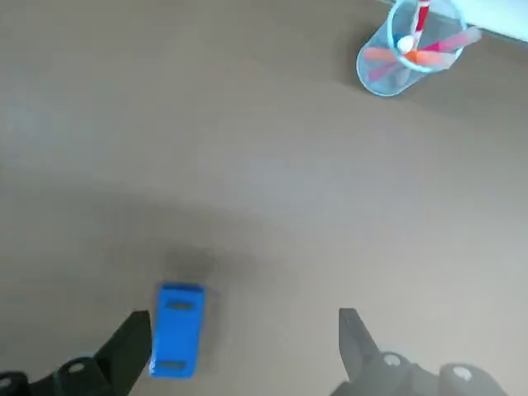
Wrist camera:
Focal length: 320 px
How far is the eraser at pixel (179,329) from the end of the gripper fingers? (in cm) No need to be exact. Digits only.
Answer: 27
